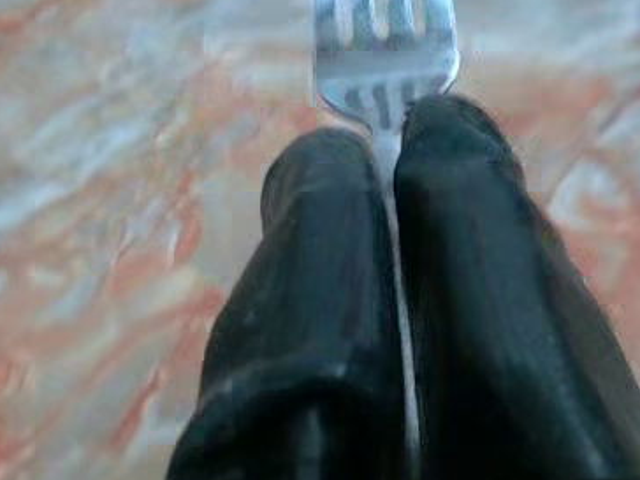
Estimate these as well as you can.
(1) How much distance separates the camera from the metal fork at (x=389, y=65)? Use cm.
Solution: Estimated at 11.5 cm.
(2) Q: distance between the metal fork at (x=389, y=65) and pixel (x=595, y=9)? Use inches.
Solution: My estimate is 13.1 in.
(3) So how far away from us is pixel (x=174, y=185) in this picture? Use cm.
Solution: About 32.1 cm.
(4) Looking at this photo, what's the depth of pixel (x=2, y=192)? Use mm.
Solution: Maybe 344 mm.
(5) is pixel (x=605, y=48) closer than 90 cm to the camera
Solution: Yes
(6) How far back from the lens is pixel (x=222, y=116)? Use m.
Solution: Roughly 0.364 m from the viewpoint.
